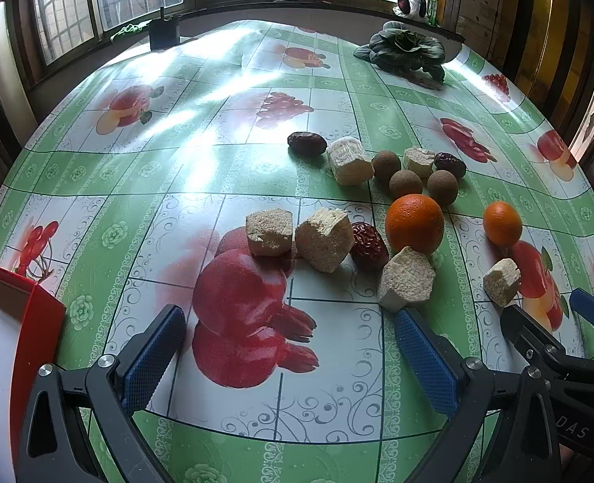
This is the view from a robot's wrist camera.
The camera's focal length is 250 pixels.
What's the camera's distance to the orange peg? I can't find the orange peg in this picture.
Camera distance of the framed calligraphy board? No framed calligraphy board in view, so I can't say.
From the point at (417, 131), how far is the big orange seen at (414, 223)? About 165mm, straight-line.
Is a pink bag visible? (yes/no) no
